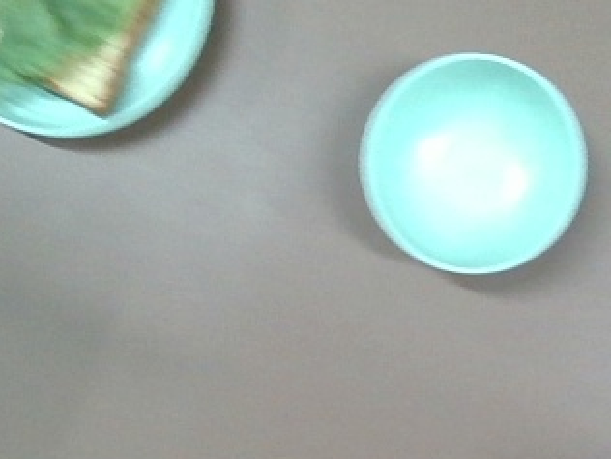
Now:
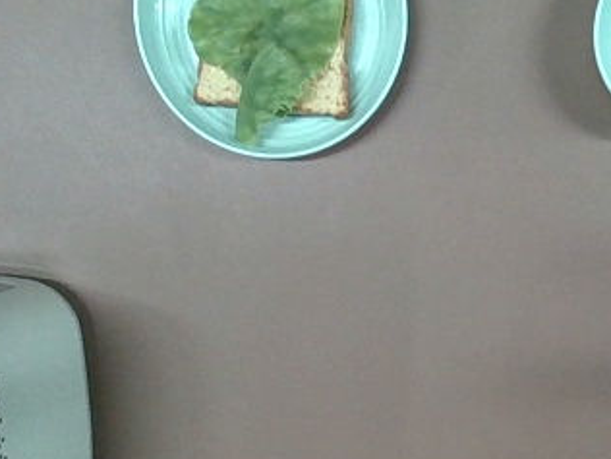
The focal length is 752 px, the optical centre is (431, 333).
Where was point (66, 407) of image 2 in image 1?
out of view
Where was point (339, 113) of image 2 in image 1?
[96, 107]
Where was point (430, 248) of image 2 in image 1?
[142, 289]
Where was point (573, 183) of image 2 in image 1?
[319, 280]
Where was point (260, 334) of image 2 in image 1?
out of view
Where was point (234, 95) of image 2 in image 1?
out of view
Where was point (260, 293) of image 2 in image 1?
out of view
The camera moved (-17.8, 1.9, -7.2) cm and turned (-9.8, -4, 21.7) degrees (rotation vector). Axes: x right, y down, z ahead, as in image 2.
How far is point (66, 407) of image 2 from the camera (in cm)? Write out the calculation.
Same point in image 1: out of view, so can't triangulate
Depth ≈ 57.2 cm
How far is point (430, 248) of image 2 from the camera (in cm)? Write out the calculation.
Same point in image 1: (142, 289)
Lens distortion: small
Corrected for the turn = (142, 289) rotated by (9.8, 4, -21.7) degrees = (177, 264)
Parallax in x = 177 - 430 = -253 px
Pixels from centre = 177 - 431 = -254 px
Depth = (focal length * move right - pixels from centre * move ahead) / parallax = (752 * (-17.8) - (-254) * (-7.2)) / (-253) = (-13385.6 - 1828.8) / (-253) = -15214.4 / (-253) = 60.1 cm
